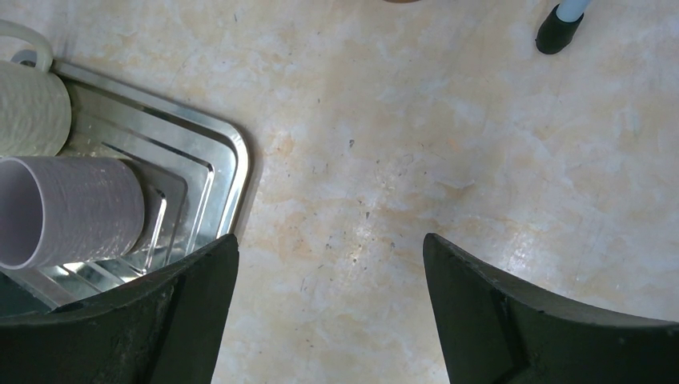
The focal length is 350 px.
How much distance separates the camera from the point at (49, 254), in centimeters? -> 27.1 cm
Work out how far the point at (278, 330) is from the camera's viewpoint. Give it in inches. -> 11.6 in
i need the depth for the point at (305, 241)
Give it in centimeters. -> 28.4 cm
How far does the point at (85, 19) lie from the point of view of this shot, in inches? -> 14.5 in
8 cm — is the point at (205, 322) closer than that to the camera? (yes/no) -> no
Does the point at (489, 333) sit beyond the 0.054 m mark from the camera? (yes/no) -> yes
